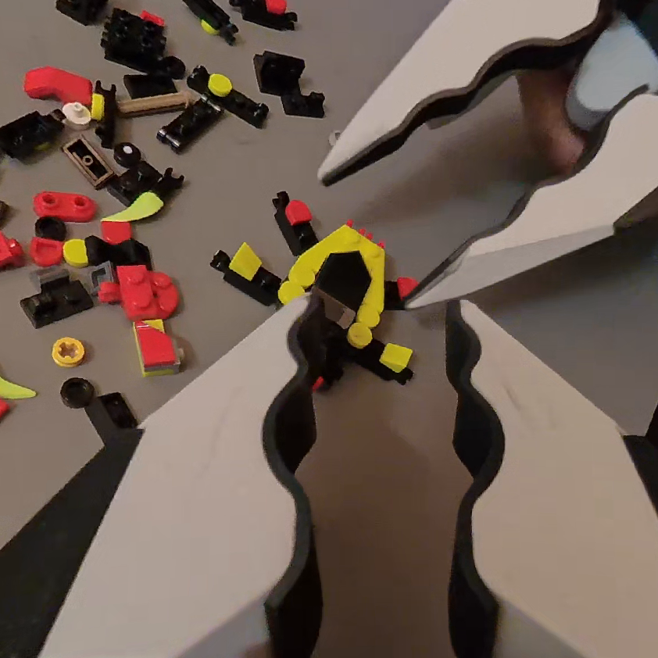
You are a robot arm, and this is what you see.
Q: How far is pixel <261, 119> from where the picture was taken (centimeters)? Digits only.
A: 24.1
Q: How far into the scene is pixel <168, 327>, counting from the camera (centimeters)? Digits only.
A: 19.4
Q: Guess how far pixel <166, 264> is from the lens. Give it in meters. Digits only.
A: 0.203
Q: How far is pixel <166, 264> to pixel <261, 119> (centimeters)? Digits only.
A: 7.2
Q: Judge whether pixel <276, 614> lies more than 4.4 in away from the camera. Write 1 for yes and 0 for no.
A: 0
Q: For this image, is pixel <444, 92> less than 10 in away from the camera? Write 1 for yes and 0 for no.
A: 1
